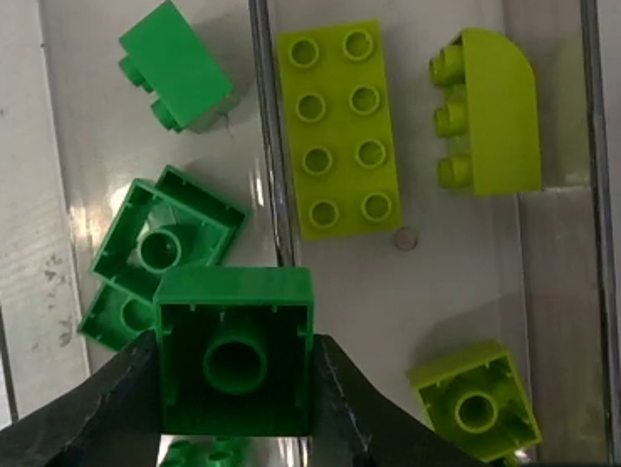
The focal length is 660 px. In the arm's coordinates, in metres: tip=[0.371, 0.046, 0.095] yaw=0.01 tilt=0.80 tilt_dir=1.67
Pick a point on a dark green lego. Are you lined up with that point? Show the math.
Dark green lego: pixel (234, 326)
Where the gripper would land, going straight down: (236, 350)
Error right in the picture ~ 0.000 m
Error up in the picture ~ 0.006 m
Picture right, in the arm's axes = (cos(yaw), sin(yaw)) = (cos(0.01), sin(0.01)) = (1.000, 0.010)
Picture up, in the arm's axes = (-sin(yaw), cos(yaw)) = (-0.010, 1.000)
Move = error right * picture right + error up * picture up = 0.000 * (1.000, 0.010) + 0.006 * (-0.010, 1.000) = (0.000, 0.006) m
Target = tip + move = (0.371, 0.046) + (0.000, 0.006) = (0.371, 0.052) m
Distance to move = sqrt(0.000**2 + 0.006**2) = 0.006 m
Lined up (within 0.02 m)? 0.006 < 0.02, so yes
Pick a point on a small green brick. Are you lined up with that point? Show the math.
Small green brick: pixel (170, 62)
Where the gripper would land, going straight down: (236, 350)
Error right in the picture ~ -0.024 m
Error up in the picture ~ 0.074 m
Picture right, in the arm's axes = (cos(yaw), sin(yaw)) = (cos(0.01), sin(0.01)) = (1.000, 0.010)
Picture up, in the arm's axes = (-sin(yaw), cos(yaw)) = (-0.010, 1.000)
Move = error right * picture right + error up * picture up = -0.024 * (1.000, 0.010) + 0.074 * (-0.010, 1.000) = (-0.025, 0.074) m
Target = tip + move = (0.371, 0.046) + (-0.025, 0.074) = (0.346, 0.120) m
Distance to move = sqrt((-0.025)**2 + 0.074**2) = 0.078 m
Lined up (within 0.02 m)? 0.078 >= 0.02, so no
